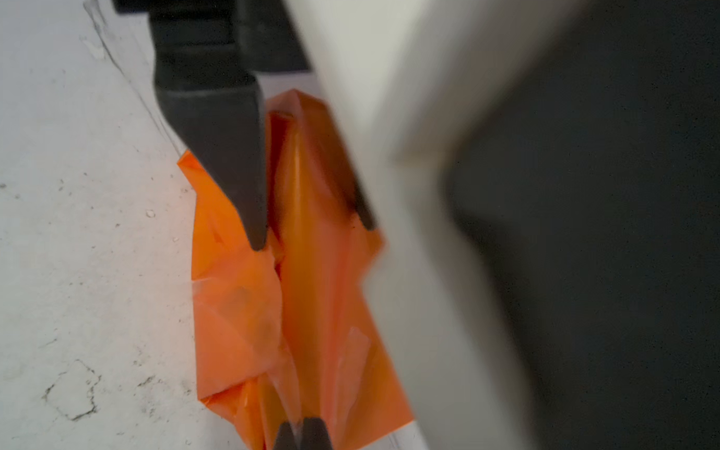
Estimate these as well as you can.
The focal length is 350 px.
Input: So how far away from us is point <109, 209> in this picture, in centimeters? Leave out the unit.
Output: 15.2
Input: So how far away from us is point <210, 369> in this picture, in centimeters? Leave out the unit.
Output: 15.8
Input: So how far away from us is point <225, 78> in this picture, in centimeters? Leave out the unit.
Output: 7.2
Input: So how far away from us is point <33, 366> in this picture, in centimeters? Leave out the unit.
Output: 12.7
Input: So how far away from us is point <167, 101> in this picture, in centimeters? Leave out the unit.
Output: 6.7
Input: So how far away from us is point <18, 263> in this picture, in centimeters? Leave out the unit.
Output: 12.6
